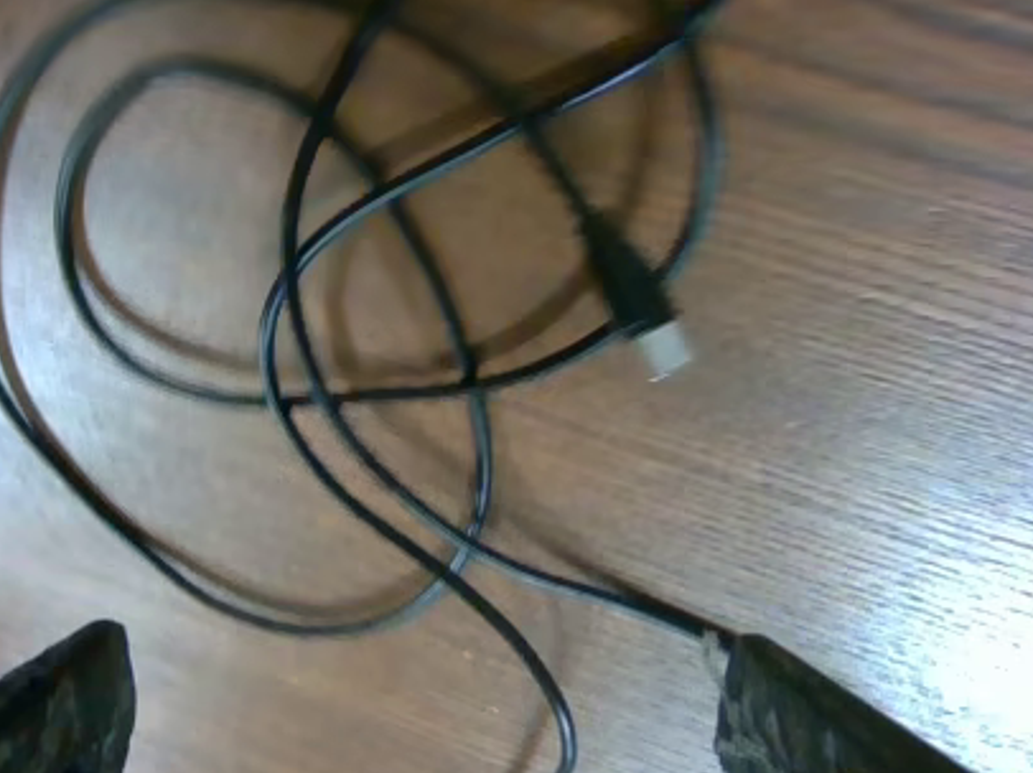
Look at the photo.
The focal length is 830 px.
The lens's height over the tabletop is 0.160 metres.
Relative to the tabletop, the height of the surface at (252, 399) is 0.000 metres.
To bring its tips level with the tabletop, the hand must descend 0.089 metres.
